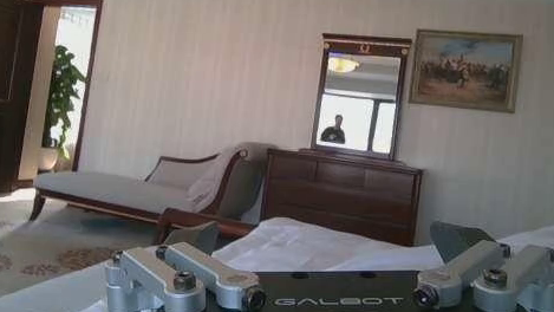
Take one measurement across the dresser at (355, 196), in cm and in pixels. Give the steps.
True size ≈ 113.5 cm
Opposite edges: (265, 183), (417, 205)
Apparent size = sqrt((417 - 265)^2 + (205 - 183)^2) = 154 px
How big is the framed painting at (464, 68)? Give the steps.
True size ≈ 78.8 cm
Opposite edges: (414, 64), (517, 74)
Apparent size = sqrt((517 - 414)^2 + (74 - 64)^2) = 103 px
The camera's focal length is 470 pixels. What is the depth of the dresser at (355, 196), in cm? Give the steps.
Depth = focal length * true size / apparent size = 470 * 113.5 / 154 = 346.4 cm
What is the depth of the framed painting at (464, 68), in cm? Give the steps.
Depth = focal length * true size / apparent size = 470 * 78.8 / 103 = 359.6 cm
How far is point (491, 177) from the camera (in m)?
3.588
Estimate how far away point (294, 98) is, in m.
4.059
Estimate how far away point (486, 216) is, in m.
3.578
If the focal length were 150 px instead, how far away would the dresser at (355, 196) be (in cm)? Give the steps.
Depth = focal length * true size / apparent size = 150 * 113.5 / 154 = 110.6 cm
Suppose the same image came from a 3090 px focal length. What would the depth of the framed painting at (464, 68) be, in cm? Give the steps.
Depth = focal length * true size / apparent size = 3090 * 78.8 / 103 = 2364.0 cm
